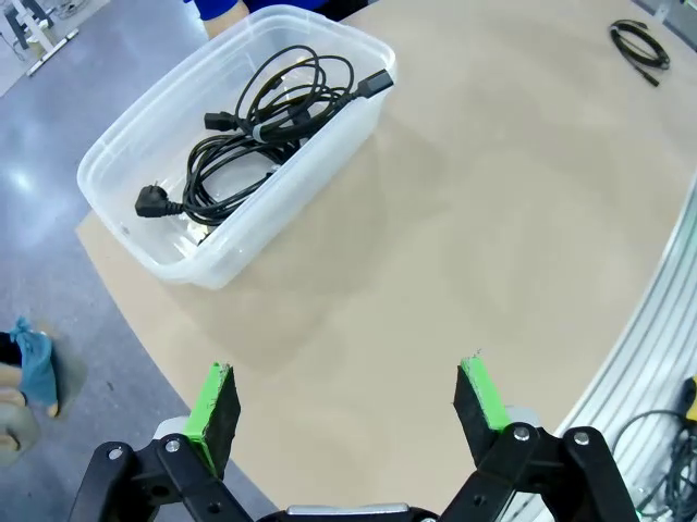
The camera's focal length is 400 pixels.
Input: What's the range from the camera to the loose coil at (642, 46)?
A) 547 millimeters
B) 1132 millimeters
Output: A
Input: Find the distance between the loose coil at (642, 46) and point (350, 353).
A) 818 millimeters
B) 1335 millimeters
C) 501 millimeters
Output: A
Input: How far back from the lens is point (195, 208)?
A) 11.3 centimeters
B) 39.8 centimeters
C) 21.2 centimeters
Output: B
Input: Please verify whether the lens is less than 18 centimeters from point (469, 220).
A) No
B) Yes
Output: A
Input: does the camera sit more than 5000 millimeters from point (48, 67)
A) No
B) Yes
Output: A
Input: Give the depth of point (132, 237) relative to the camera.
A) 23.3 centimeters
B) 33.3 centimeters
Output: B
